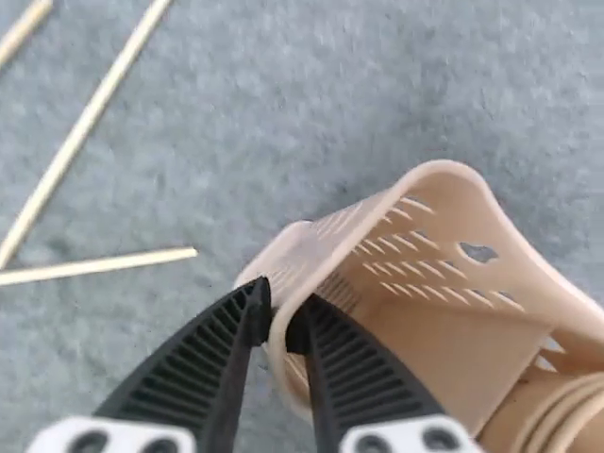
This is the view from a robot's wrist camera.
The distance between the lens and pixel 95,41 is 24.6 centimeters.
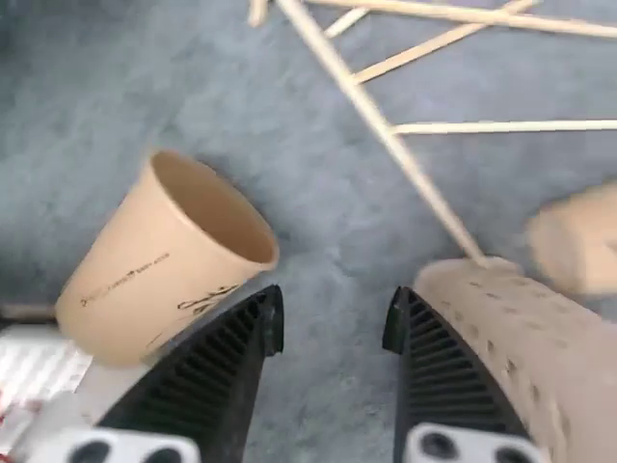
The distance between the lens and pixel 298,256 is 25.2 centimeters.
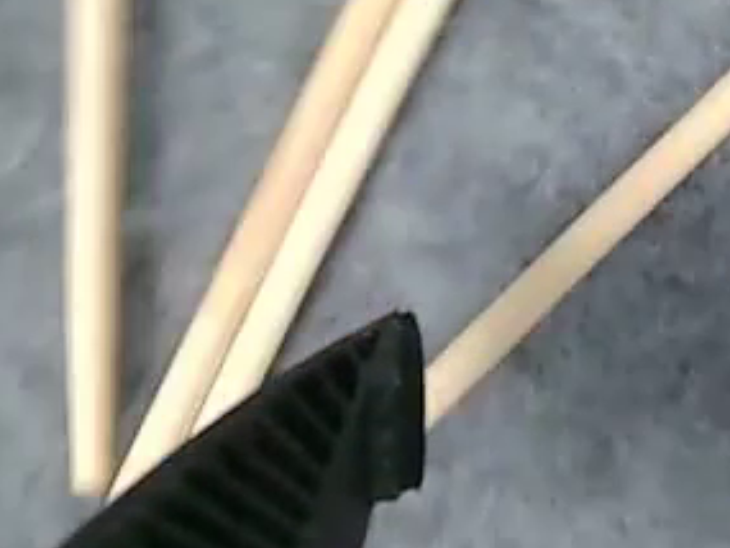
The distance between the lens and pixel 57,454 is 15.2 centimeters.
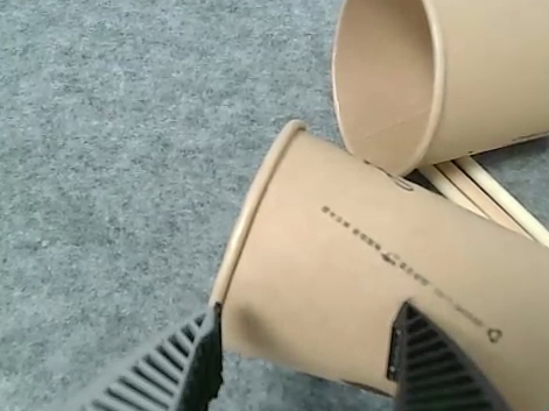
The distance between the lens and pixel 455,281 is 12.3 centimeters.
